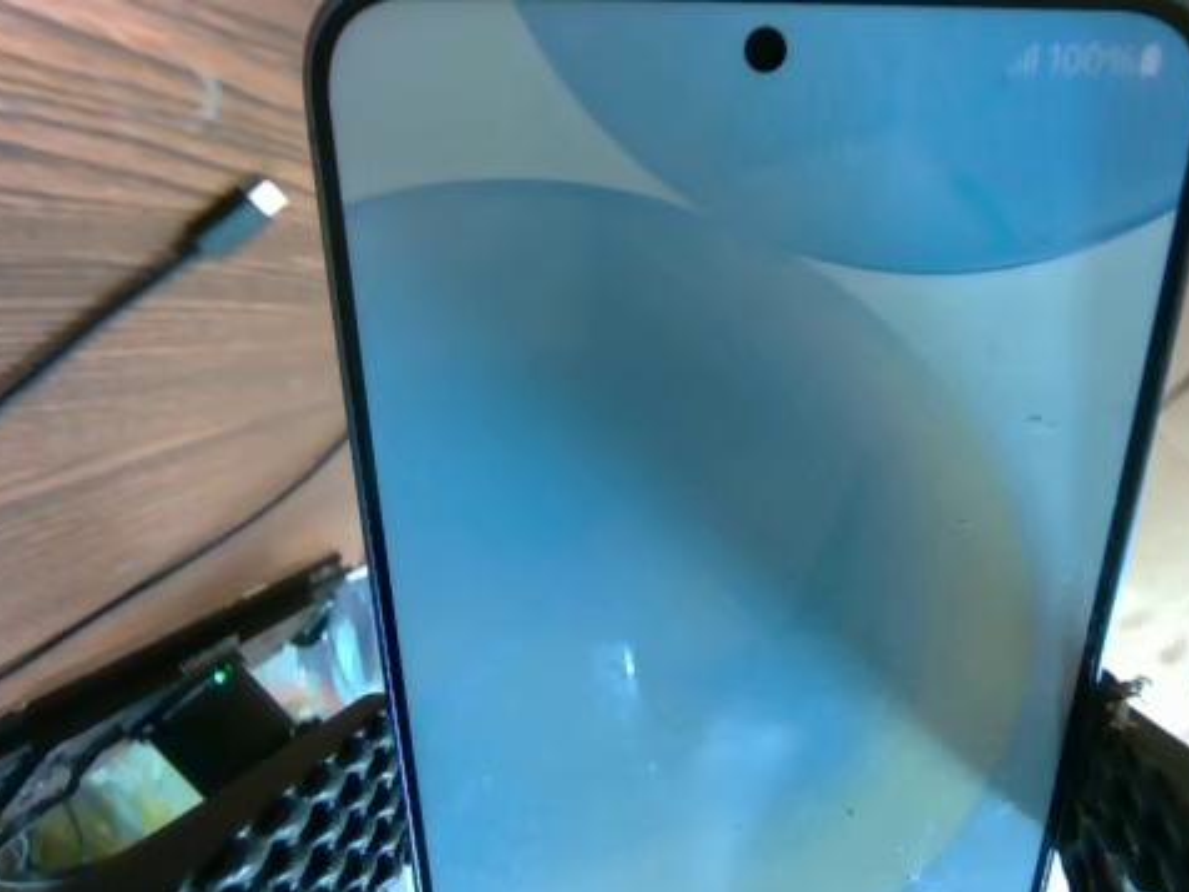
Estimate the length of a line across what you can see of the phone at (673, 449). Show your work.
Physical size ≈ 7.6 cm
Endpoints: (355, 449), (1145, 449)
Apparent size = 1145 - 355 = 790 px
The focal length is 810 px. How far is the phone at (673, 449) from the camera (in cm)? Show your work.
Depth = focal length × physical size / apparent size = 810 × 7.6 / 790 = 7.8 cm
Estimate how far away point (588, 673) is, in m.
0.088
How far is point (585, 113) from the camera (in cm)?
6.8
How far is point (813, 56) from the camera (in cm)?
6.6
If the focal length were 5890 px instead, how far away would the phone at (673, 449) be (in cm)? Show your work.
Depth = focal length × physical size / apparent size = 5890 × 7.6 / 790 = 56.7 cm
